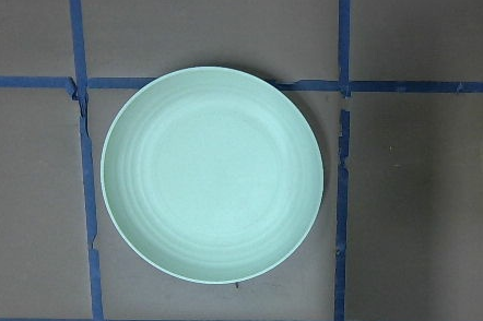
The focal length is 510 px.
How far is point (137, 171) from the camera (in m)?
0.473
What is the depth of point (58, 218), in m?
0.492
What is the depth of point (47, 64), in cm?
46.5
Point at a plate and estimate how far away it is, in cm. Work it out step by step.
Position in the image: (212, 189)
Edges: (101, 175), (324, 175)
Size in the image = 324 - 101 = 223 px
True size: about 20.2 cm
Depth = focal length * true size / size in the image = 510 * 20.2 / 223 = 46.2 cm
